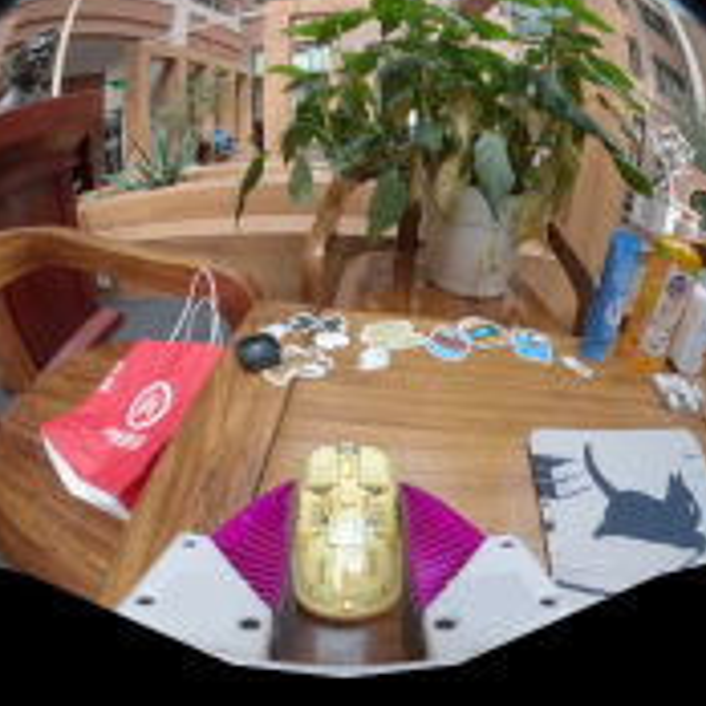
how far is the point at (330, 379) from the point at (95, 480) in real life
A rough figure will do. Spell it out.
thirty centimetres
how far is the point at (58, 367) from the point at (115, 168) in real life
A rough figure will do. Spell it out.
six hundred thirty-three centimetres
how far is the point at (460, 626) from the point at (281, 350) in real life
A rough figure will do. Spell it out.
thirty-one centimetres
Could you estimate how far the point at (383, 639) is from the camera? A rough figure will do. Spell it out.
fourteen centimetres
